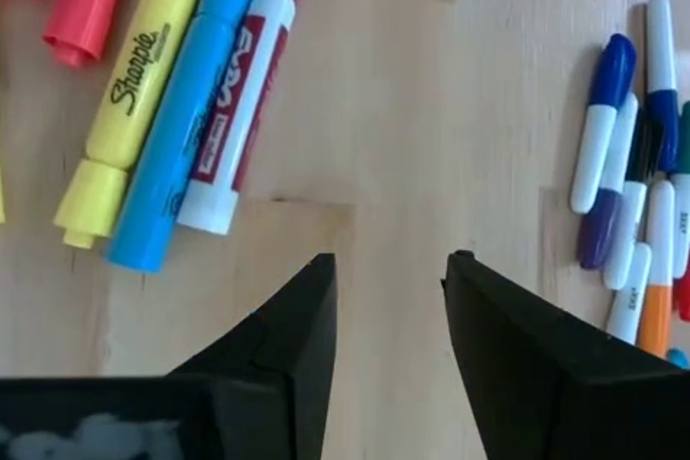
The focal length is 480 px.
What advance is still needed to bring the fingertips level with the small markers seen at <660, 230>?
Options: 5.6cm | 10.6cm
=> 10.6cm
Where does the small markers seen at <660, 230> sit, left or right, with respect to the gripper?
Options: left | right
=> right
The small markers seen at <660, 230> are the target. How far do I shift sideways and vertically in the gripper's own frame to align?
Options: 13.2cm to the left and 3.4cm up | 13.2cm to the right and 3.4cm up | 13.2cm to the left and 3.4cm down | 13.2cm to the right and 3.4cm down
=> 13.2cm to the right and 3.4cm down
